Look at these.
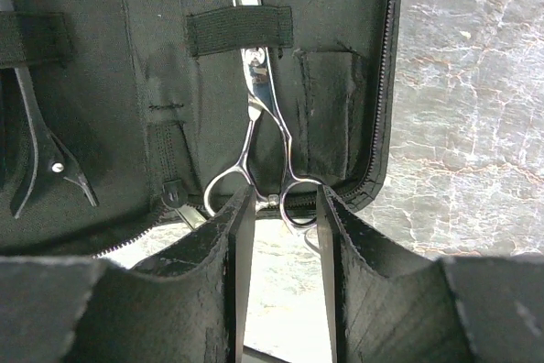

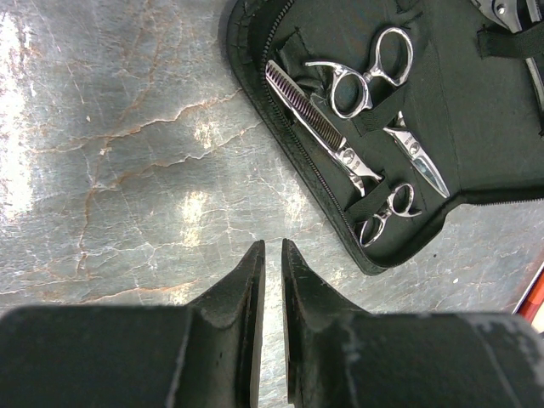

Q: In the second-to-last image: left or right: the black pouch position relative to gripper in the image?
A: left
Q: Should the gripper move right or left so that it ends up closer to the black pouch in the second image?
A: right
